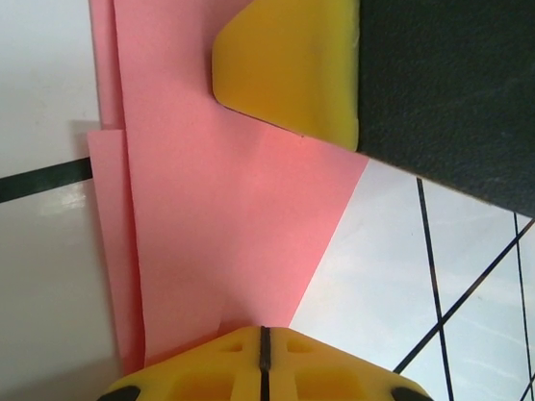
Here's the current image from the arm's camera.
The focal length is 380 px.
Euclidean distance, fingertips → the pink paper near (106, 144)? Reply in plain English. About 0.059 metres from the pink paper near (106, 144).
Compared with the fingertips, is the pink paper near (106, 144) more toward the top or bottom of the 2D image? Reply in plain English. The pink paper near (106, 144) is closer to the top edge than the fingertips.
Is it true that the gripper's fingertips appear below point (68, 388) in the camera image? No.
